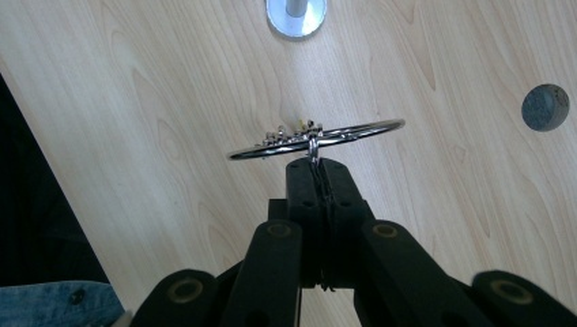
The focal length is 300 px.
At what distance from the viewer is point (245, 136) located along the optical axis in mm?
310

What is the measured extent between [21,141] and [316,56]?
35.1cm

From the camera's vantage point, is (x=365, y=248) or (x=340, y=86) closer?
(x=365, y=248)

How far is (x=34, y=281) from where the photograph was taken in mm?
358

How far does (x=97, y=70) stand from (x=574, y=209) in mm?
534

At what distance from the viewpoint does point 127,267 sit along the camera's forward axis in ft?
1.072

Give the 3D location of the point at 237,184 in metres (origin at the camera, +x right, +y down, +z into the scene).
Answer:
(-0.054, 0.023, 0.316)

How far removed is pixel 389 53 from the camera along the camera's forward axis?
0.989 ft

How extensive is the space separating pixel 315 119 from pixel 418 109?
0.109 meters

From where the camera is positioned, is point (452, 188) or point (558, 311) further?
point (452, 188)

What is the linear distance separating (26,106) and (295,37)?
285mm

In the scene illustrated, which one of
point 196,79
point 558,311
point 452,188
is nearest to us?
point 558,311

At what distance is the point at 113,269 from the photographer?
0.327m

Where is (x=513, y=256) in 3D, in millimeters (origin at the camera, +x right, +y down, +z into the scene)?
(258, 107, 335)

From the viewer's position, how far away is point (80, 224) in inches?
12.59

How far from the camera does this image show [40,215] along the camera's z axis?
1.129ft

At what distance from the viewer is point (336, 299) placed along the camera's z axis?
0.340 m

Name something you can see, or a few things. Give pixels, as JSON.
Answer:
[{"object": "metal ring", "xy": [316, 139]}]
